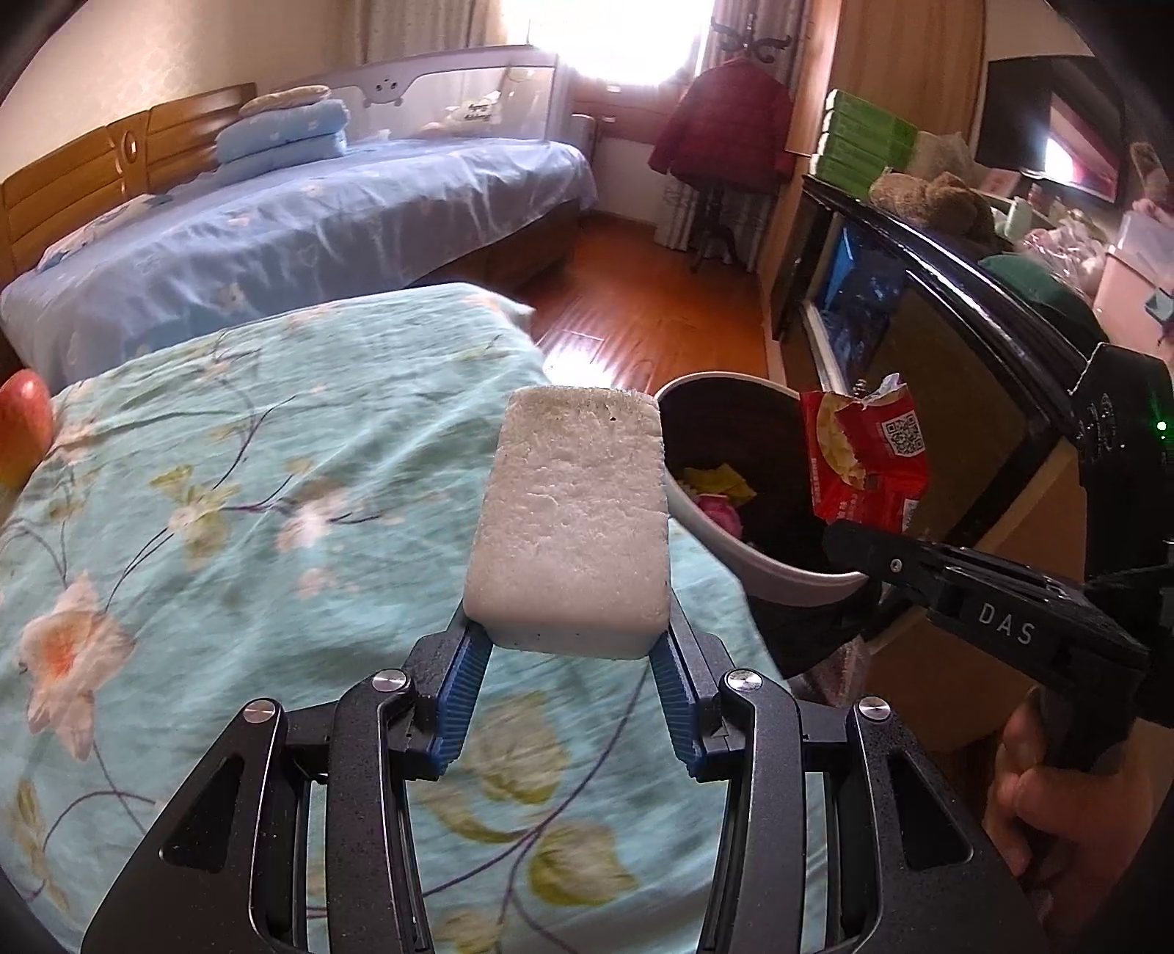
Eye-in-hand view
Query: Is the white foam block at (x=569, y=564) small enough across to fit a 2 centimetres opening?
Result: no
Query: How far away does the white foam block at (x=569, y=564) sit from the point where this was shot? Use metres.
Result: Roughly 0.10 metres.
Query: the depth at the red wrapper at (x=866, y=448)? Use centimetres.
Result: 15 centimetres, roughly.
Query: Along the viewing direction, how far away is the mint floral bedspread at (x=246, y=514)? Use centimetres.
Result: Estimated at 18 centimetres.
